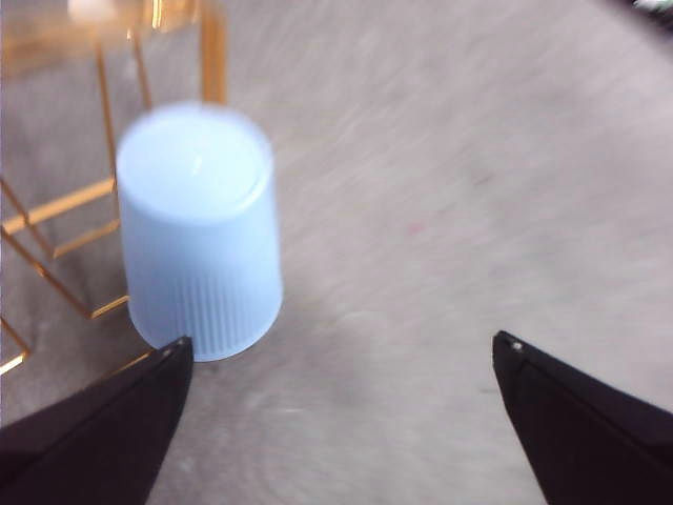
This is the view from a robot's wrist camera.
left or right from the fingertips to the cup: Left.
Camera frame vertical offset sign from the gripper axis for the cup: Up.
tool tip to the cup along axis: 2.1 inches.
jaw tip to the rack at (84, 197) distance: 10.9 inches.
